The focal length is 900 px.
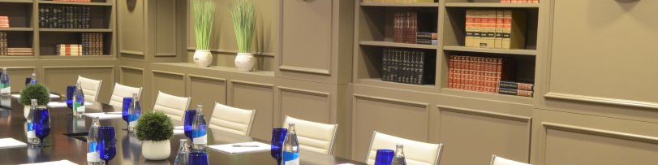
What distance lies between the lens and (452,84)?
5.66 meters

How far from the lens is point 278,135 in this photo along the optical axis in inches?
135

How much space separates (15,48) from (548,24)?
18.8 ft

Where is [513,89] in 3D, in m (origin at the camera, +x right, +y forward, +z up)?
(1.08, 5.27, -0.04)

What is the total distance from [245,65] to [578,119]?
3.35 meters

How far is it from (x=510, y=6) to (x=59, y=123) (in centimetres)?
260

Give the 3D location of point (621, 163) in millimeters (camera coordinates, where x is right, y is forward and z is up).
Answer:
(1462, 4464, -406)

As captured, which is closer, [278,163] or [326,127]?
[278,163]

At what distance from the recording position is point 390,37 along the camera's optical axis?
20.7ft

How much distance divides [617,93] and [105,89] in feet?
19.4

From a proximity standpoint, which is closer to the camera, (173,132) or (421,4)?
(173,132)

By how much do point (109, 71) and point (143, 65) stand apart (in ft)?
2.00

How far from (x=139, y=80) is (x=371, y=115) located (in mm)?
3417

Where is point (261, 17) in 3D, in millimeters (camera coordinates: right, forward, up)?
(-586, 7899, 562)

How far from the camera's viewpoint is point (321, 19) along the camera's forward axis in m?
6.32

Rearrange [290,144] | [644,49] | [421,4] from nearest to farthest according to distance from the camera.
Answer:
[290,144], [644,49], [421,4]

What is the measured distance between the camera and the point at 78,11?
354 inches

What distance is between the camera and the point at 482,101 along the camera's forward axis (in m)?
5.30

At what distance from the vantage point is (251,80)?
282 inches

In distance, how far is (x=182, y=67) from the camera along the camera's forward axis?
8010 millimetres

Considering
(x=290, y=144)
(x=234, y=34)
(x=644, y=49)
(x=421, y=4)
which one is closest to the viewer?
(x=290, y=144)

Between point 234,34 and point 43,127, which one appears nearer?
point 43,127

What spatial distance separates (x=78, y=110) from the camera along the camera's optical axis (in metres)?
5.02
